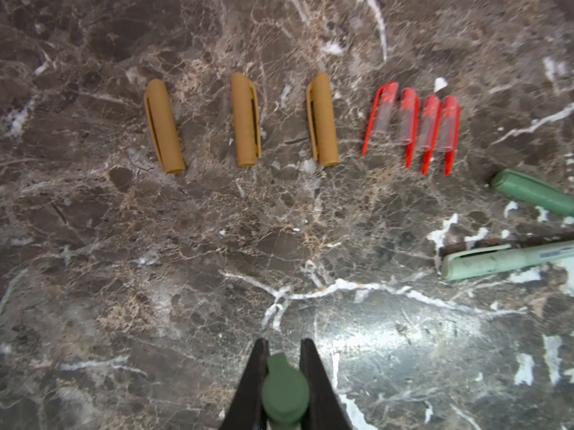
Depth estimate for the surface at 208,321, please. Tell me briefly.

The surface at 208,321 lies at roughly 17.5 cm from the camera.

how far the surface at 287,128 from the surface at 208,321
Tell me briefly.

The Euclidean distance from the surface at 287,128 to the surface at 208,321 measures 14.3 cm.

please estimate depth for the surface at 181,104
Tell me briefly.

Measured from the camera, the surface at 181,104 is 17.0 cm away.

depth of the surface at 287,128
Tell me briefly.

From where the picture was taken, the surface at 287,128 is about 17.5 cm away.

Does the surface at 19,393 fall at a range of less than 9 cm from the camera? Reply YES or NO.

NO

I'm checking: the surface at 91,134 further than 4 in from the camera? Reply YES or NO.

YES

